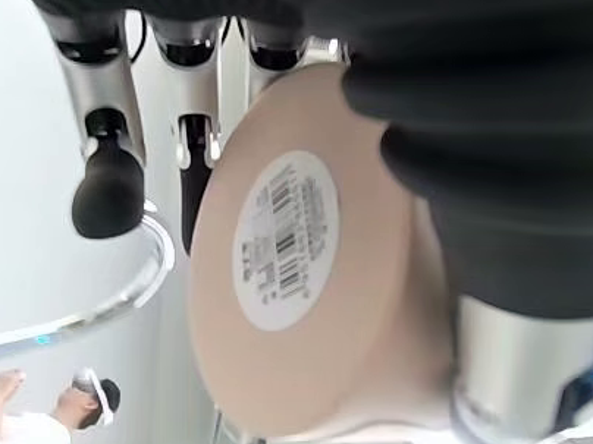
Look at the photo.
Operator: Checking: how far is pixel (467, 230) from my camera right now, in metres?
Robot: 0.062
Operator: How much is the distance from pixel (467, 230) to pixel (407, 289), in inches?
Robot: 0.6
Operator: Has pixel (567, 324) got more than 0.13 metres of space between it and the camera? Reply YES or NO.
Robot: NO
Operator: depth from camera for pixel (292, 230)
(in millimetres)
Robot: 93
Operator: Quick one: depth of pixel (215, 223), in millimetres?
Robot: 115
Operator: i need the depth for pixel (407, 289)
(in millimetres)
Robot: 73
